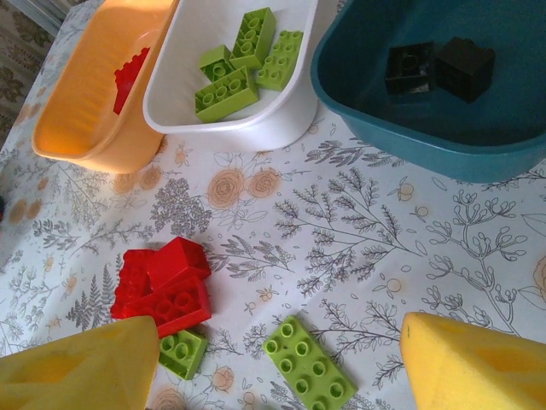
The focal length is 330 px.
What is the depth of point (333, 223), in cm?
25.7
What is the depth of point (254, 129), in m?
0.256
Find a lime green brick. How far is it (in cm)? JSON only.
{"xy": [257, 30], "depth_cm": 34.5}
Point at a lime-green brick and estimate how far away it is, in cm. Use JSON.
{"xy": [234, 91], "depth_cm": 32.4}
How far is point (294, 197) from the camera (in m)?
0.280
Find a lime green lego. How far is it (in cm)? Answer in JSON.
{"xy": [317, 380], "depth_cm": 21.3}
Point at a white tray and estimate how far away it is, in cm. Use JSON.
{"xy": [203, 25], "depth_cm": 36.8}
